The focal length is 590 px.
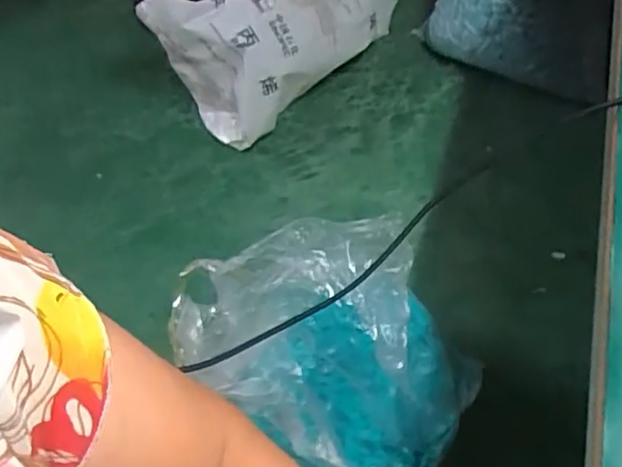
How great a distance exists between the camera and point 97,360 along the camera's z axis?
9.71 inches

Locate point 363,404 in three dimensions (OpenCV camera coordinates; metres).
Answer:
(0.084, 0.275, 0.943)

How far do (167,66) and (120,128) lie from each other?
0.649 feet

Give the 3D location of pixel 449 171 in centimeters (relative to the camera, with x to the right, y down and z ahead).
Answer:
(32.5, -14.7, 137.1)

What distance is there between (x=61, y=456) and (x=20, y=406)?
3.1 centimetres

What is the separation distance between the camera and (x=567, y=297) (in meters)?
1.160

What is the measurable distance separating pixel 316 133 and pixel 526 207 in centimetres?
53.3

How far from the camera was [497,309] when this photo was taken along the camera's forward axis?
1.182 m

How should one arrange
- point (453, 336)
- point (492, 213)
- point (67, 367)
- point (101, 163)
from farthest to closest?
1. point (101, 163)
2. point (492, 213)
3. point (453, 336)
4. point (67, 367)

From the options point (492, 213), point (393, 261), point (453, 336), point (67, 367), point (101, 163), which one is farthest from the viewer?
point (101, 163)

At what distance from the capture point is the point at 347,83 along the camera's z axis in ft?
5.227

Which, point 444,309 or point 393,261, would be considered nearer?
point 393,261

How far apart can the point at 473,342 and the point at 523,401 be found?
14.6 centimetres

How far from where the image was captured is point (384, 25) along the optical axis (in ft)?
5.220

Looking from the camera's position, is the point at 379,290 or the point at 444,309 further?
the point at 444,309

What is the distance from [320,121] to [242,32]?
1.014 feet

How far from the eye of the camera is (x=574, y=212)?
1.279 meters

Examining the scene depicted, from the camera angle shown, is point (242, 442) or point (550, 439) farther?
point (550, 439)

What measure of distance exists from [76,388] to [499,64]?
1449 mm

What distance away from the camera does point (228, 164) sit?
139.7cm

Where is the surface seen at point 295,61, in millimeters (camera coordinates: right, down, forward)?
(-35, -393, 1335)

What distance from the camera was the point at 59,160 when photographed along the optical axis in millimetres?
1550

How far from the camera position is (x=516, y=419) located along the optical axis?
104.0 cm
